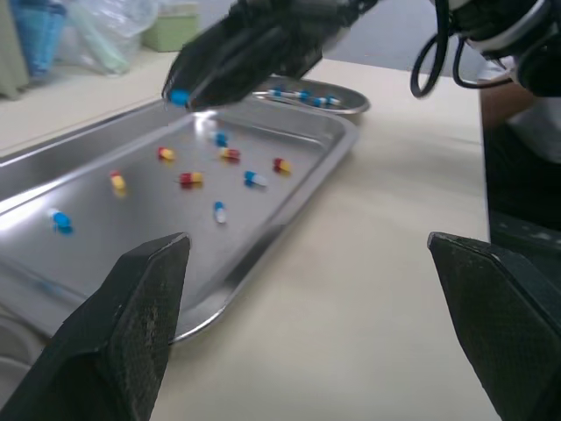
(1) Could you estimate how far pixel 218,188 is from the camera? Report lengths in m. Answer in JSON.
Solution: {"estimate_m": 0.263}
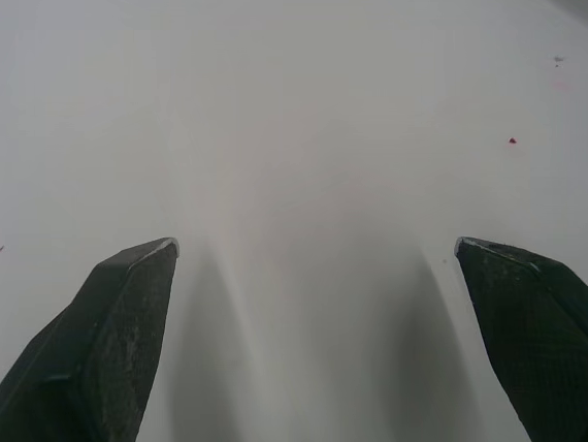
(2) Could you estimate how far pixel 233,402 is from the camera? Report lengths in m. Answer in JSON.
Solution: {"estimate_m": 0.102}
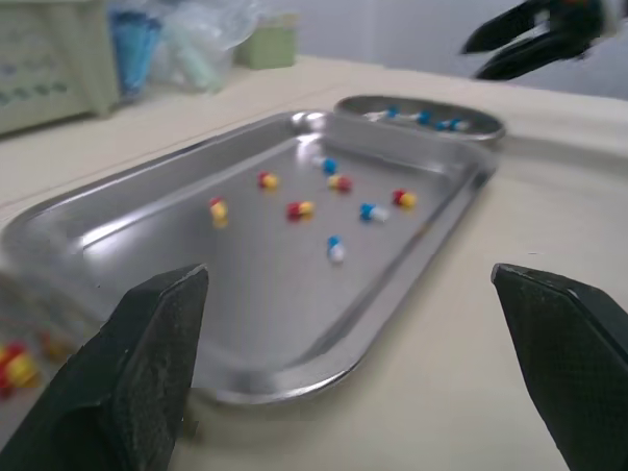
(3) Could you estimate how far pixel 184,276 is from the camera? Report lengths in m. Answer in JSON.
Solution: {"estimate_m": 0.085}
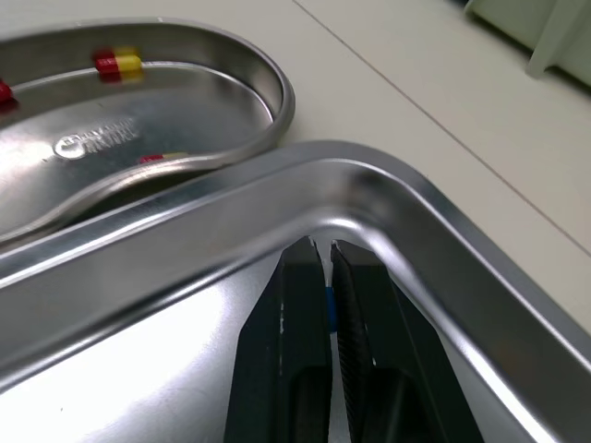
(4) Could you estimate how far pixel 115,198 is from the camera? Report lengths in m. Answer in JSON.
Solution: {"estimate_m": 0.127}
